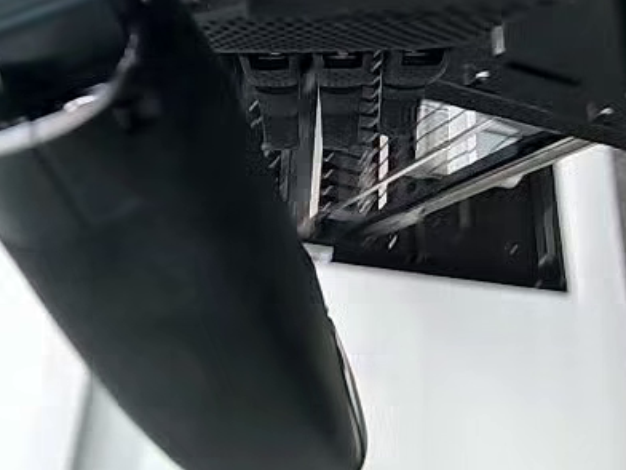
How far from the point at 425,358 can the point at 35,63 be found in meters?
0.494

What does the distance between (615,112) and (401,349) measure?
0.297m

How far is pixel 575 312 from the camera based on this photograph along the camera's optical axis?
587 millimetres

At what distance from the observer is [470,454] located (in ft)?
1.602

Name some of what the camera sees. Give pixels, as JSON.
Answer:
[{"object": "open dishwasher", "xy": [510, 232]}]

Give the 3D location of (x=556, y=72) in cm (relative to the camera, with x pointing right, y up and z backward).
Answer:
(14.1, 9.4, -27.1)

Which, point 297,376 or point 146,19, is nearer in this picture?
point 146,19

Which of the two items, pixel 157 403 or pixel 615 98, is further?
pixel 615 98

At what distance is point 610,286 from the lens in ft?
2.025

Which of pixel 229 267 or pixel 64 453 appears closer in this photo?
pixel 229 267

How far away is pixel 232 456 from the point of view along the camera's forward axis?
2.90 inches

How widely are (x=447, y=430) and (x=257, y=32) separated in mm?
487

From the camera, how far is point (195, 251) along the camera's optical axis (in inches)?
2.15

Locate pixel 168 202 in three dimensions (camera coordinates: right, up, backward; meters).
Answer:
(-0.015, 0.004, -0.051)

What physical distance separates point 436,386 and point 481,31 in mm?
470

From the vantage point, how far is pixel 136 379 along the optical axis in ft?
0.208

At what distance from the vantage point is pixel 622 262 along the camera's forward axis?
63.7 centimetres

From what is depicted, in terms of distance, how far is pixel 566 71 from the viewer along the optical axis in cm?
27.3
